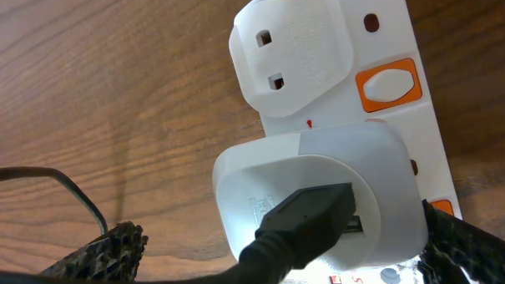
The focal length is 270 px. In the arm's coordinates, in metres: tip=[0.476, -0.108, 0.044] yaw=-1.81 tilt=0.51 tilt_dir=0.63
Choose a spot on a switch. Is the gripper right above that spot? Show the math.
Switch: pixel (390, 83)
Spot straight below the gripper: (263, 236)
Gap right in the picture ≈ 0.038 m
Gap up in the picture ≈ 0.054 m
Picture right, in the arm's axes = (cos(yaw), sin(yaw)) = (cos(-1.81), sin(-1.81)) = (-0.237, -0.972)
Picture up, in the arm's axes = (-sin(yaw), cos(yaw)) = (0.972, -0.237)
Move = gap right × picture right + gap up × picture up = 0.038 × (-0.237, -0.972) + 0.054 × (0.972, -0.237) = (0.043, -0.050) m
New position = tip + move = (0.476, -0.108) + (0.043, -0.050) = (0.519, -0.158) m
Distance to move = √(0.043² + (-0.050)²) = 0.066 m
Lined up (within 0.02 m)? 0.066 ≥ 0.02, so no
